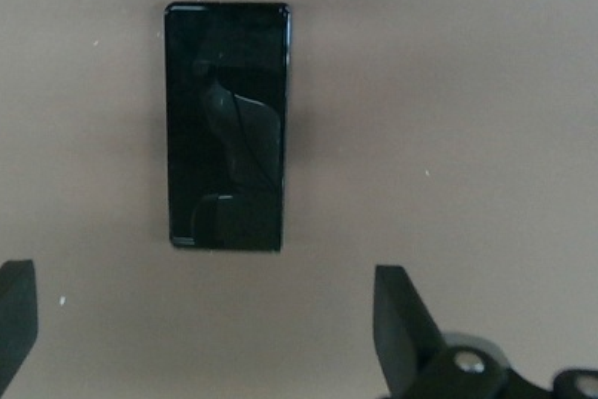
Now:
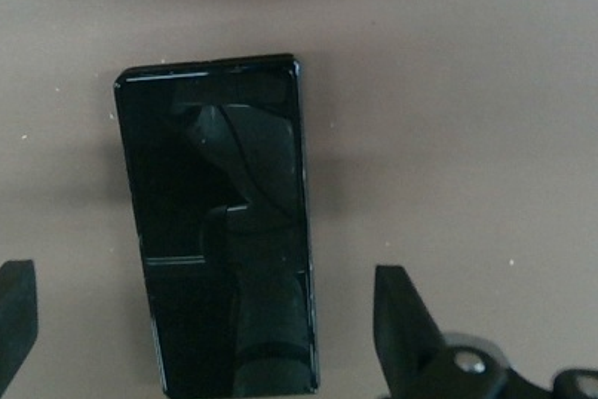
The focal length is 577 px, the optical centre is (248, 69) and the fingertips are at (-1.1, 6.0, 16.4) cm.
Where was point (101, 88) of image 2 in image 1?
[154, 14]
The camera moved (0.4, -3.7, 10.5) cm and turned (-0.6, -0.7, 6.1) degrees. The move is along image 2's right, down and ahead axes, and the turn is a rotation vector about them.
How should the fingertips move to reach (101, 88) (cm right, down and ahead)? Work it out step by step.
Same point in image 1: (154, 14)
Lens distortion: small
Without the rotation = (154, 14) rotated by (0.6, 0.7, -6.1) degrees = (155, 18)
Shift in y = 18 − 88 = -70 px
Pixels from centre = 18 − 69 = -51 px
Depth = (focal length × move down − pixels from centre × move ahead) / shift = (577 × (-3.7) − (-51) × 10.5) / (-70) = (-2134.9 − (-535.5)) / (-70) = -1599.4 / (-70) = 22.8 cm
Right of the camera = (x − centre x) × depth / focal length = (101 − 248) × 22.8 / 577 = -5.8 cm
Down from the camera = (y − centre y) × depth / focal length = (88 − 69) × 22.8 / 577 = 0.8 cm
Offset = (right, down, depth) − fingertips = (-5.8, 0.8, 22.8) − (-1.1, 6.0, 16.4) = (-4.7, -5.2, 6.4) cm
Is that point where the fingertips would close? no
